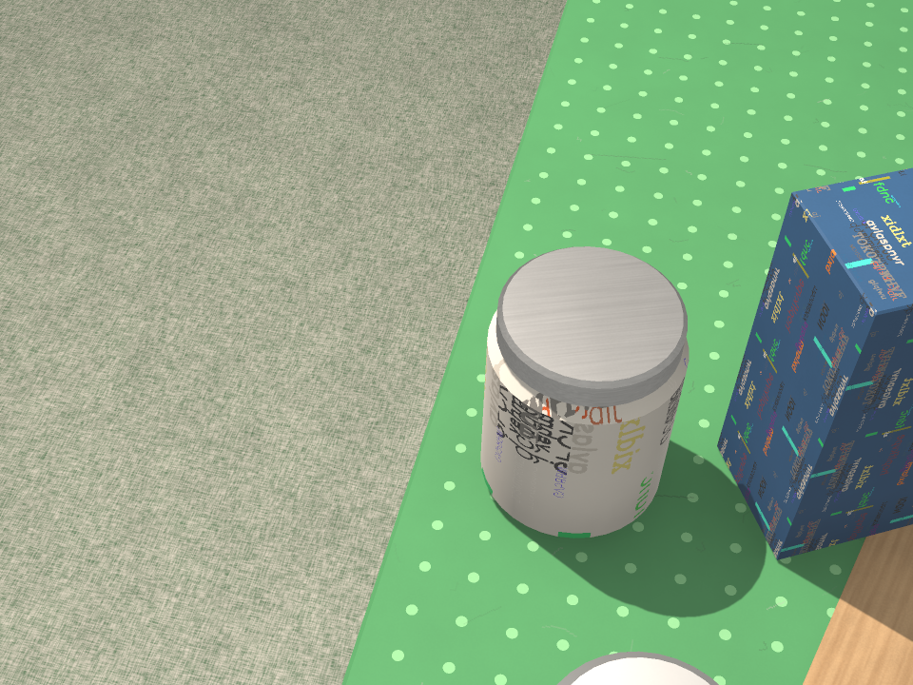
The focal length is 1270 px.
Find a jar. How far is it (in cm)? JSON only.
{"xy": [581, 390], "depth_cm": 47.5}
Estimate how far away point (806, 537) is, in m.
0.537
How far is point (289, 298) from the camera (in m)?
1.817
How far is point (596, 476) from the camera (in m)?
0.511
